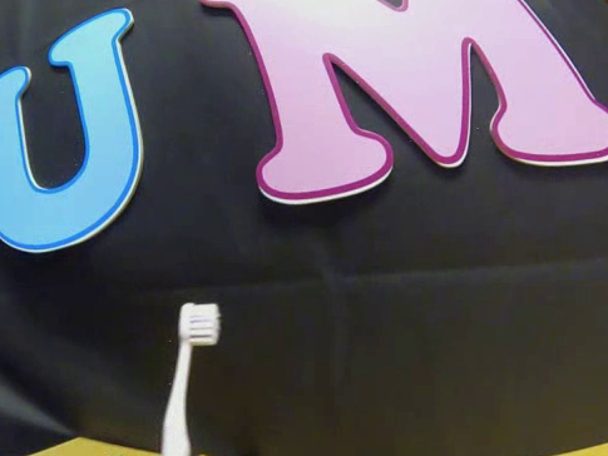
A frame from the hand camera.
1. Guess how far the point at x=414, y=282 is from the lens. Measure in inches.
13.6
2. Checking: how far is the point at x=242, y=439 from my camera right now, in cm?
39.6
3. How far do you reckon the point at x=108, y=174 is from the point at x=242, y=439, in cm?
37.5
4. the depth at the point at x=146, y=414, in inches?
16.6
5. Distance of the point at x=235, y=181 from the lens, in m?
0.382
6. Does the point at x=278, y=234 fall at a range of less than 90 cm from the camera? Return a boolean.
true
